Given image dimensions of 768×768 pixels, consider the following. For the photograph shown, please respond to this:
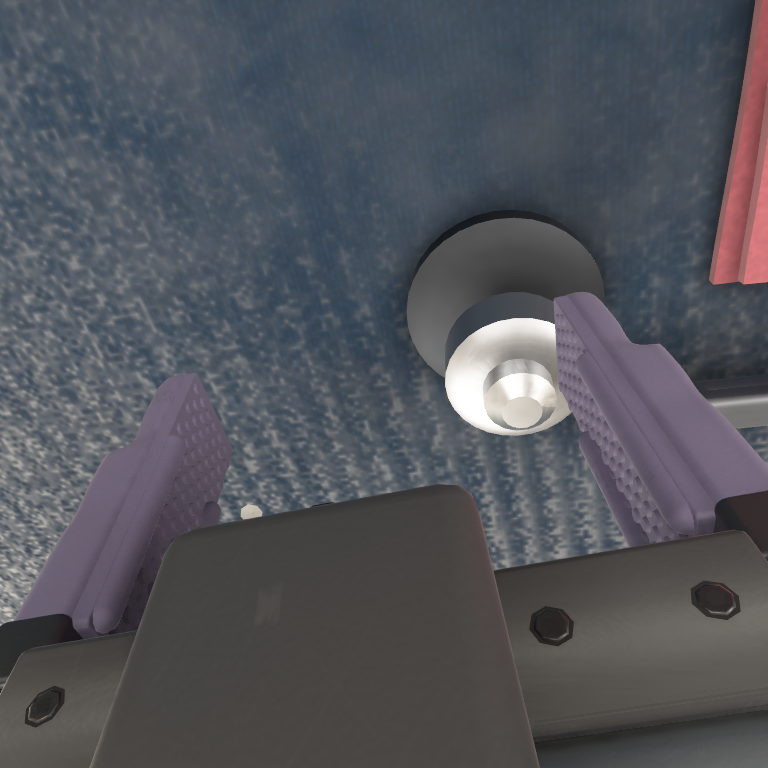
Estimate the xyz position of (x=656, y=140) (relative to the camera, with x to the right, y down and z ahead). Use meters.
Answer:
(0.092, -0.082, 0.195)

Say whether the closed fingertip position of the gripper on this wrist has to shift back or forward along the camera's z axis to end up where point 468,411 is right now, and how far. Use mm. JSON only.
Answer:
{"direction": "forward", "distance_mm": 33}

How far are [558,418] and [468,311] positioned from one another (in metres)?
0.05

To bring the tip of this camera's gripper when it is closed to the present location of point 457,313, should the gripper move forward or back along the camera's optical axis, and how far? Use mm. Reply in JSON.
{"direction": "forward", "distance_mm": 64}

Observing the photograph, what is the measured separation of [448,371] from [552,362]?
0.03 m

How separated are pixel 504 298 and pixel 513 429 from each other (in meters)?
0.04

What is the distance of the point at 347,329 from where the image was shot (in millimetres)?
247

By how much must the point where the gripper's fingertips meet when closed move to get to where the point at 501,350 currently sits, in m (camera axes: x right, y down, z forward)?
(0.037, -0.009, 0.019)

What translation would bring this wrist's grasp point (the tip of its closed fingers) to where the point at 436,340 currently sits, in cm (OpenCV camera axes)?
(2.2, -1.6, 7.2)

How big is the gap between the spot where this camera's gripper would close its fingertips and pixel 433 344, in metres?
0.08

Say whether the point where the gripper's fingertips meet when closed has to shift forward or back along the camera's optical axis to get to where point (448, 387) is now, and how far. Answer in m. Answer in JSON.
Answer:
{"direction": "forward", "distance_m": 0.032}

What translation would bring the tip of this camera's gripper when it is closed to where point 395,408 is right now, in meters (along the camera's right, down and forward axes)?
(0.006, 0.013, 0.110)

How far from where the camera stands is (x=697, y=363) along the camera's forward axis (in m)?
0.24

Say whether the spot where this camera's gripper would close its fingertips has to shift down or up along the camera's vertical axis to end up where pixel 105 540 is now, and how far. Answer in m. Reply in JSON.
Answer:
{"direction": "down", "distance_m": 0.030}

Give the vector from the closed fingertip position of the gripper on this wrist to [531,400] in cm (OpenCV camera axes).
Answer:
(4.4, 0.6, 1.3)

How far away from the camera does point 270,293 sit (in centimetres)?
24.0

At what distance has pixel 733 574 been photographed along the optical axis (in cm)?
6.5

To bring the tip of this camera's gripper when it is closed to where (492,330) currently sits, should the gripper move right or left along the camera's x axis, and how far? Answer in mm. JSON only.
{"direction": "right", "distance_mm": 34}

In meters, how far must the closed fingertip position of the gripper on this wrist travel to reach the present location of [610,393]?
0.07

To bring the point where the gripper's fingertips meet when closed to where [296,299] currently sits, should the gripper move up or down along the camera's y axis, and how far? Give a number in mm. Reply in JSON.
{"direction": "up", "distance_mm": 34}
